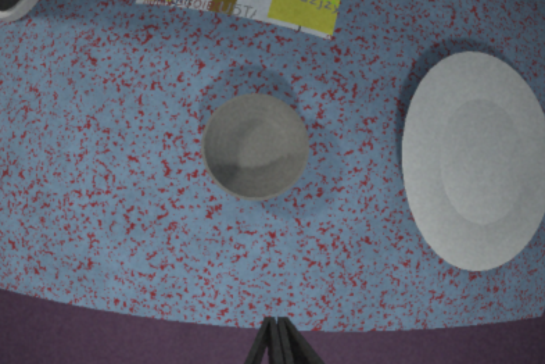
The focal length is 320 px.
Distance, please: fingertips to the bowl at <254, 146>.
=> 22.6 centimetres
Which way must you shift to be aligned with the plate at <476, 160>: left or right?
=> right
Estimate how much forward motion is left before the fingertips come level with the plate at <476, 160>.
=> 21.3 centimetres
